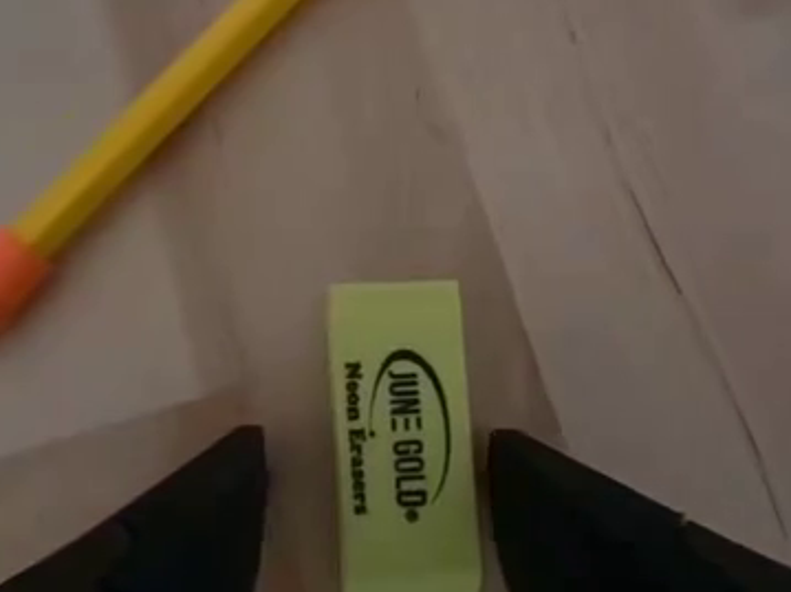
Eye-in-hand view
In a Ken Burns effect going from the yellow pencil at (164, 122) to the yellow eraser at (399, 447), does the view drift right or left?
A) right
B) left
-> A) right
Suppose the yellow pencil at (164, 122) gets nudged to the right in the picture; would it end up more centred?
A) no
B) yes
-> B) yes
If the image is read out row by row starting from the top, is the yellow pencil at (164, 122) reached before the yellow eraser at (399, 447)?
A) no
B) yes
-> B) yes
